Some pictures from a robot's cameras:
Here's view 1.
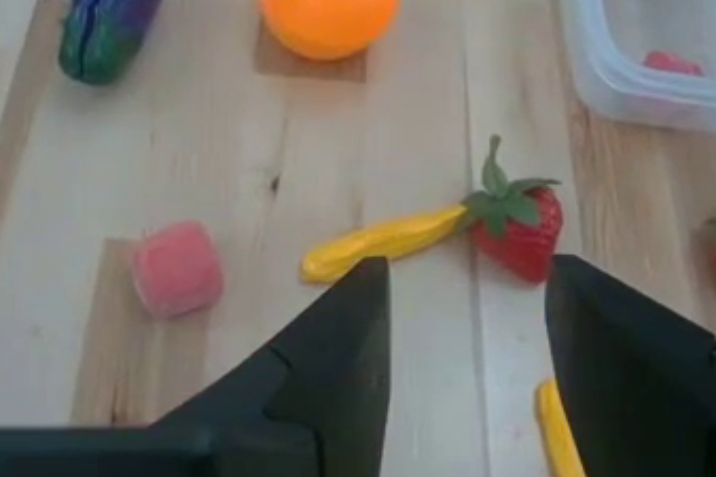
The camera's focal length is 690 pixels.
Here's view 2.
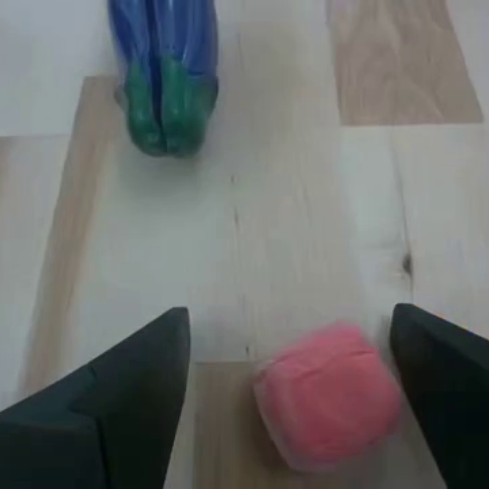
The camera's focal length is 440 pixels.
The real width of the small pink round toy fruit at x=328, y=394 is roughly 27 mm.
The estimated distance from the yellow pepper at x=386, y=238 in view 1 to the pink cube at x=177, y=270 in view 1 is 73 mm.
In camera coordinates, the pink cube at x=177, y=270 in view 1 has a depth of 215 mm.
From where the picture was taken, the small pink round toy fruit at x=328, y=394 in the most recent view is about 83 mm away.
